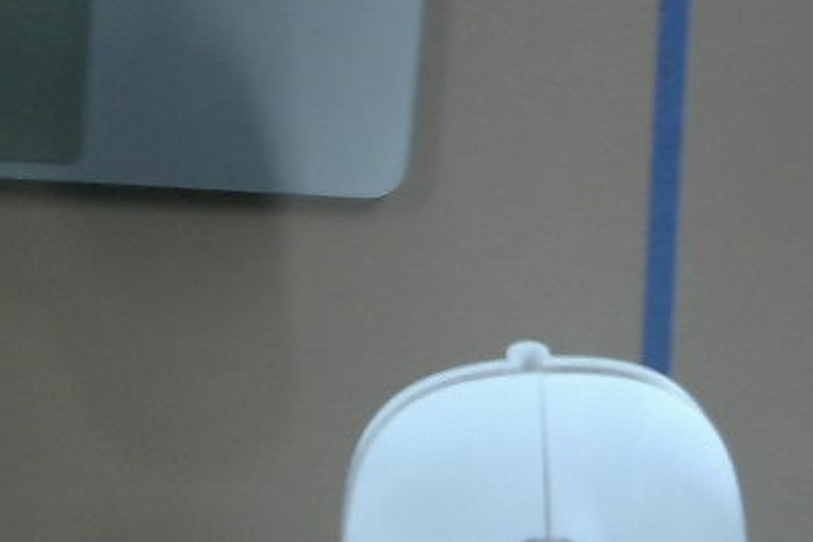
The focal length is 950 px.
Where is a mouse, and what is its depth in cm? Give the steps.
Location: (545, 524)
Opposite edges: (345, 508), (742, 508)
Span in the image = 742 - 345 = 397 px
Physical span ≈ 5.8 cm
Depth = focal length × physical span / span in the image = 950 × 5.8 / 397 = 13.9 cm
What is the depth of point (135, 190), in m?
0.26
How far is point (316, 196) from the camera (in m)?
0.27
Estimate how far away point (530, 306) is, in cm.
28.9
